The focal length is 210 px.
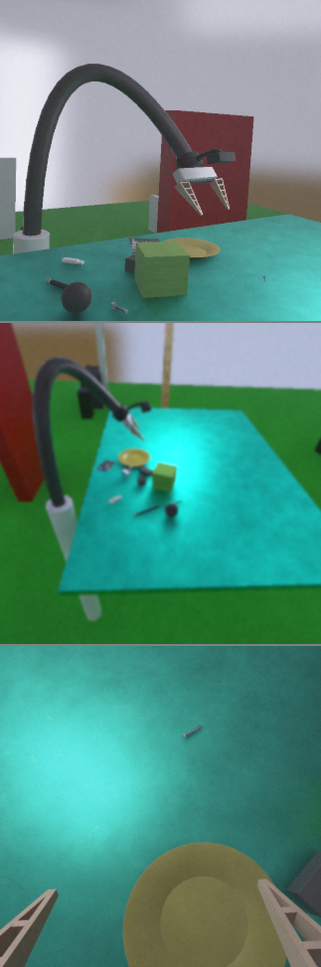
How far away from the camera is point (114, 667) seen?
0.958 feet

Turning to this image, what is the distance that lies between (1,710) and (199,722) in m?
0.25

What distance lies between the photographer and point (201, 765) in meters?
0.25

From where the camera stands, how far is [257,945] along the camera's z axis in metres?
0.19

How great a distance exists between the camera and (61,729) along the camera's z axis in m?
0.27

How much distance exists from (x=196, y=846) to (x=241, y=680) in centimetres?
23.0

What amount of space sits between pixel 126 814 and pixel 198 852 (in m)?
0.09

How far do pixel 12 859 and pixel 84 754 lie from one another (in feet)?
0.45

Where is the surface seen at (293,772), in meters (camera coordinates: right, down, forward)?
(0.159, -0.040, 0.242)

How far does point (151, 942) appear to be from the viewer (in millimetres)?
200

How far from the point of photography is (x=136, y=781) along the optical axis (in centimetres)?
25.0

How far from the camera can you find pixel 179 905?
211 mm

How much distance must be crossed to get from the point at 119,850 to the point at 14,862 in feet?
0.36

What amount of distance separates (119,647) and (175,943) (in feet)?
1.21

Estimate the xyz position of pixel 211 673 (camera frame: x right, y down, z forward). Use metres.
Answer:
(0.069, -0.178, 0.282)

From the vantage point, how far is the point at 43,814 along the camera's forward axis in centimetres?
24.7

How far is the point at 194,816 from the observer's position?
23.6 centimetres

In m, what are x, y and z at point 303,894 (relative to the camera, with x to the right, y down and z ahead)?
(0.134, 0.083, 0.190)
